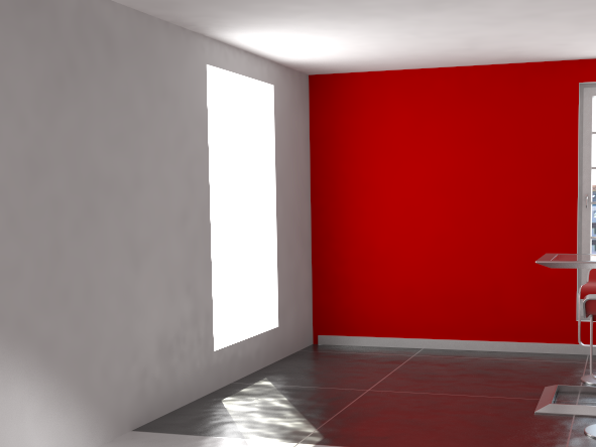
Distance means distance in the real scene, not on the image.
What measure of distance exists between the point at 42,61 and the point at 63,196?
0.71 meters

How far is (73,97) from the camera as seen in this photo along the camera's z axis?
503 cm

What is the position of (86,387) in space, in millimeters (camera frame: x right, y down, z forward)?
(-1199, 931, 5087)

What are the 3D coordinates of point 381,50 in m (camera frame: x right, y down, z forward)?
(0.68, -1.39, 7.27)

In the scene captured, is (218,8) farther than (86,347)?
Yes

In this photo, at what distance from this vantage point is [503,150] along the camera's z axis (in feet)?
26.3

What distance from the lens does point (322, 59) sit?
25.3ft

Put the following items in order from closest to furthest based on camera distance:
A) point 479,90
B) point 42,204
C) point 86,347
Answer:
1. point 42,204
2. point 86,347
3. point 479,90

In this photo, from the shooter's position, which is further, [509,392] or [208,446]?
[509,392]

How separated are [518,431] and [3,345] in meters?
2.98

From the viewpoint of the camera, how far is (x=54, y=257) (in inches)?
191

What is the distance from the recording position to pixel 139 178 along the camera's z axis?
18.6 feet

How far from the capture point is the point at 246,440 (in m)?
5.24

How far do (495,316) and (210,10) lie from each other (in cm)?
399

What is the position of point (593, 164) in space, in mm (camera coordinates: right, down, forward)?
(2624, -525, 7870)

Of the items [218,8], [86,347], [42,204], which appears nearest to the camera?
[42,204]

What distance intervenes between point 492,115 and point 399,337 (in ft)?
7.33

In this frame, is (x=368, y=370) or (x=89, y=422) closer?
(x=89, y=422)

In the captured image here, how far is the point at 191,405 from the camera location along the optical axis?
620 cm

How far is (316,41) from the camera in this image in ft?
22.4

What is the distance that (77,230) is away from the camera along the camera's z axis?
504 cm

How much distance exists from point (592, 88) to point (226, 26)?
3474 millimetres

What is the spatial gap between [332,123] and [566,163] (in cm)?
221
